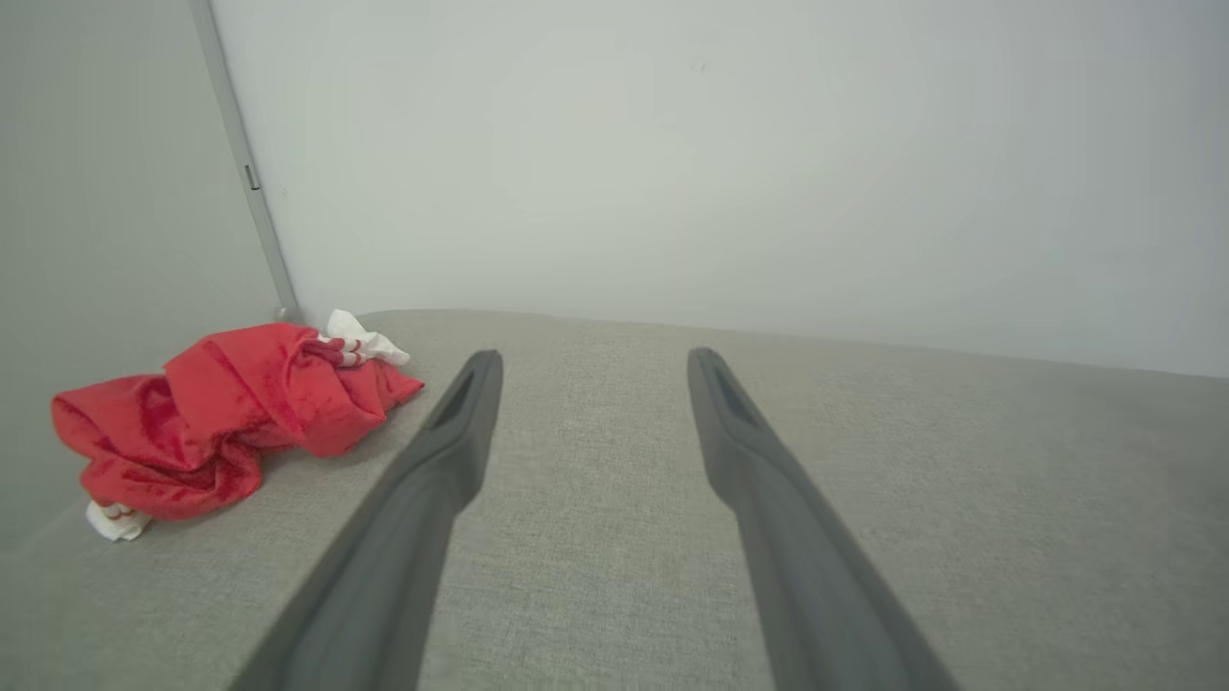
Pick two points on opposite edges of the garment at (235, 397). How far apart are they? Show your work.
Actual size: about 8.5 cm
Edge pixels: (211, 335), (260, 462)
Apparent size = sqrt((260 - 211)^2 + (462 - 335)^2) = 136 px
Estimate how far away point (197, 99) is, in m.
0.593
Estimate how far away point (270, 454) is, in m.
0.303
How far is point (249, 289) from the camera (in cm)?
70.7
